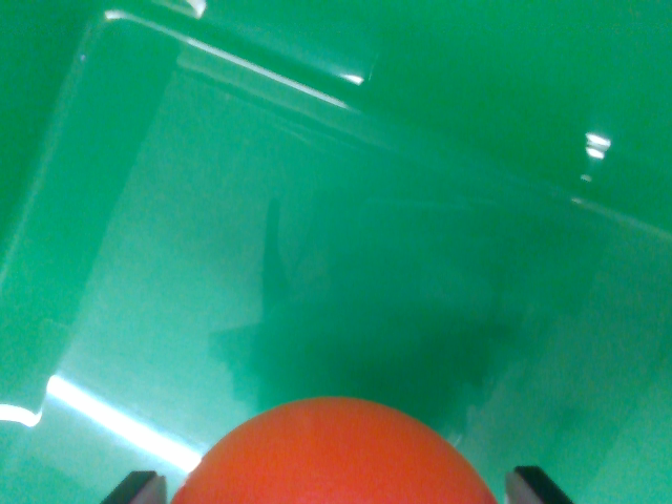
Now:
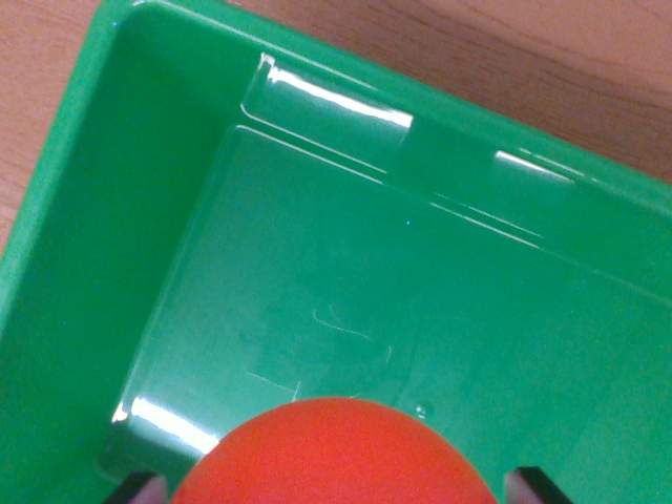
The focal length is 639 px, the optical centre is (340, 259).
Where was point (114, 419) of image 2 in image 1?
out of view
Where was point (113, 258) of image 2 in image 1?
out of view
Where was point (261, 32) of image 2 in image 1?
out of view
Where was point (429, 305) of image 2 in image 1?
[507, 382]
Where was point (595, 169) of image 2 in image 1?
out of view
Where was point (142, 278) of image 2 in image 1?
out of view
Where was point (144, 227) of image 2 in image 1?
out of view
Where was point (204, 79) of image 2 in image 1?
out of view
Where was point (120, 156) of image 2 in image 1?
out of view
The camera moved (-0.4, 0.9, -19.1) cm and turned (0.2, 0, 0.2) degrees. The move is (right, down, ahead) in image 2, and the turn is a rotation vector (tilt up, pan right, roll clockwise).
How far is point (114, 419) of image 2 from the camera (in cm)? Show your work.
In image 1: out of view, so can't triangulate
Depth ≈ 39.3 cm
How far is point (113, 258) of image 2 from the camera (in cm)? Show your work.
In image 1: out of view, so can't triangulate
Depth ≈ 32.5 cm
